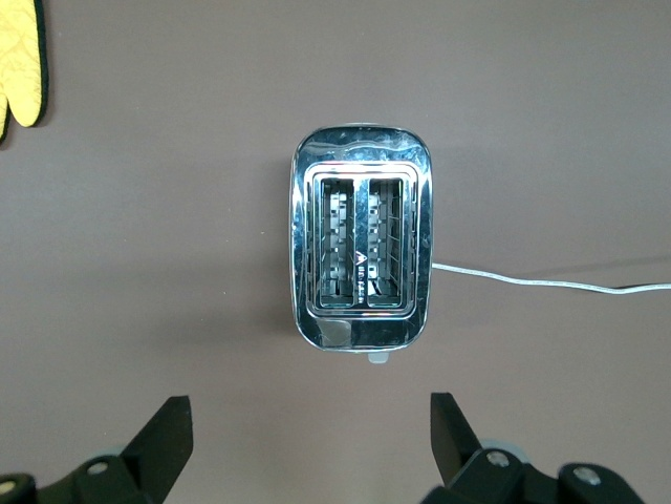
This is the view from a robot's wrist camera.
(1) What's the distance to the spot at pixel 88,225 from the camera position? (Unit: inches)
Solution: 24.1 inches
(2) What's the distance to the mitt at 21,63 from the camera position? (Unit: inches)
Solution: 22.1 inches
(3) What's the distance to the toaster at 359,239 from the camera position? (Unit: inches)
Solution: 17.2 inches
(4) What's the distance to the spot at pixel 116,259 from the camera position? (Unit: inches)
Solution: 24.4 inches
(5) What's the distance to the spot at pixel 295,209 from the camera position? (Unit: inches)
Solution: 16.9 inches
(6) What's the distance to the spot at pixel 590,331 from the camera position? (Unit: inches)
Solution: 25.0 inches
